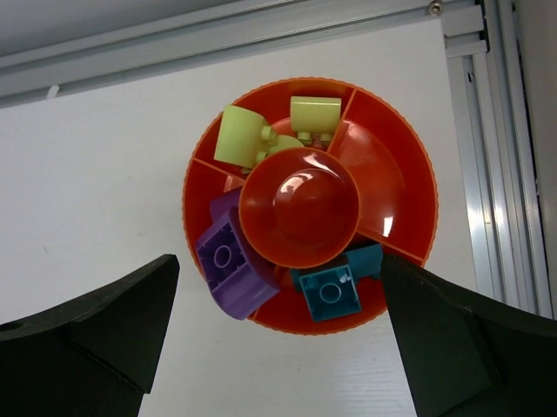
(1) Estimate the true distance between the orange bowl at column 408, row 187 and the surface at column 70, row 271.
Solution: 314 millimetres
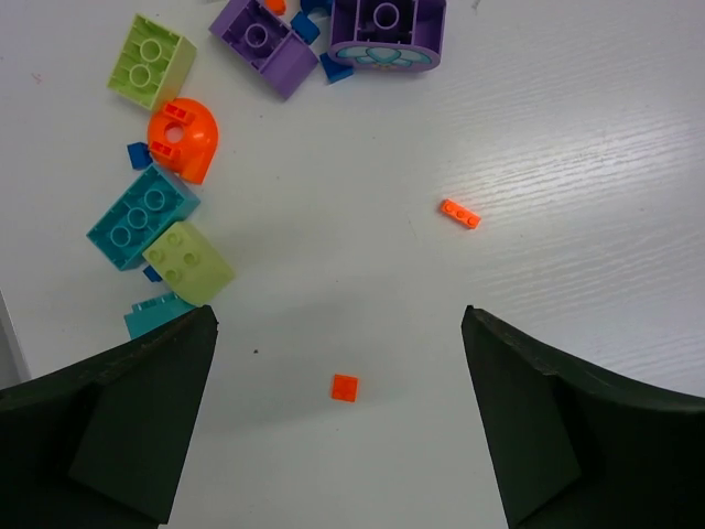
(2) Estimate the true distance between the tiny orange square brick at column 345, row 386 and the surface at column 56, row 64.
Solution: 283 millimetres
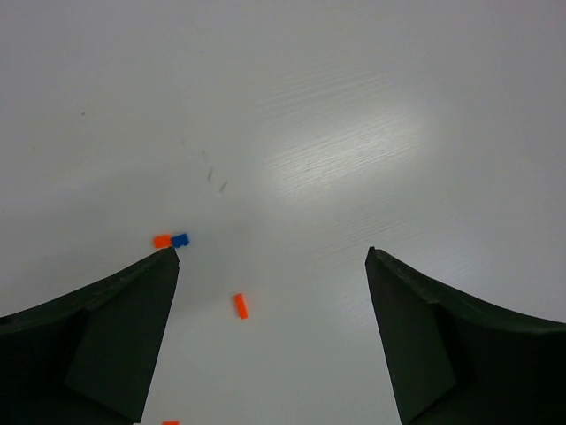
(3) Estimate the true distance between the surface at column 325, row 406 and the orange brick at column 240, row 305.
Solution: 152 millimetres
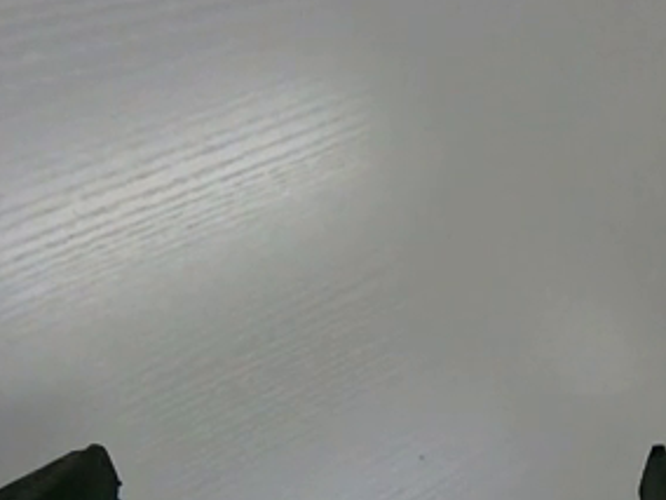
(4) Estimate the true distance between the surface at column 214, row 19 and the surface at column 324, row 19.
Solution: 45 millimetres
